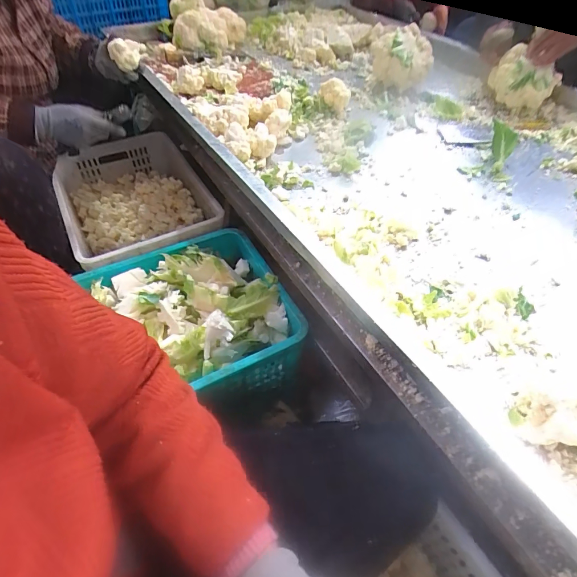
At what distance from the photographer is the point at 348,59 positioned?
52.05 inches

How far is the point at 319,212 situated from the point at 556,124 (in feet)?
2.618

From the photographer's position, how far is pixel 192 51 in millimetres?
1218

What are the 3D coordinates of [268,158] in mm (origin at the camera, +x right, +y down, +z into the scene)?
(-49, -316, 887)

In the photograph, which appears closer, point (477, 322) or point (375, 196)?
point (477, 322)

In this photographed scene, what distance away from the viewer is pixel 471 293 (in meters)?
0.596

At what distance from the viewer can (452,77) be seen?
112.1 centimetres

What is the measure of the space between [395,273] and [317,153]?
1.437 feet

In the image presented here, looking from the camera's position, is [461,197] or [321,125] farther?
[321,125]

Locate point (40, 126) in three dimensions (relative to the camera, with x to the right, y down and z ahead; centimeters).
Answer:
(-53.4, -34.8, 78.3)

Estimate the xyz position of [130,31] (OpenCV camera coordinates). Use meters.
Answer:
(-0.639, -1.037, 1.470)

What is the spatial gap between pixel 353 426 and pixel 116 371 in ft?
0.961

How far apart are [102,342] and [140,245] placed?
621mm

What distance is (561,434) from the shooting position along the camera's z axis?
1.305 feet

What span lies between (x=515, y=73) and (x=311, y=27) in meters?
0.731

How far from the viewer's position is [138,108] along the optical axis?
1.324m

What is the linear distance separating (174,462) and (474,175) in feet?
2.840

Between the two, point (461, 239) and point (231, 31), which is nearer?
point (461, 239)

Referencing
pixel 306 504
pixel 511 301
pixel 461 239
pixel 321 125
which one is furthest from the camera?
pixel 321 125

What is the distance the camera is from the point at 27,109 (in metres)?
0.818

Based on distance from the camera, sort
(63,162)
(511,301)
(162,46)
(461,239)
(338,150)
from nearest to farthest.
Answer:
(511,301), (461,239), (338,150), (63,162), (162,46)

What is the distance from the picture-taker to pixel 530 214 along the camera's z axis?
76.0 cm

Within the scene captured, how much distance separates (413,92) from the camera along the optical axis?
110.8 centimetres
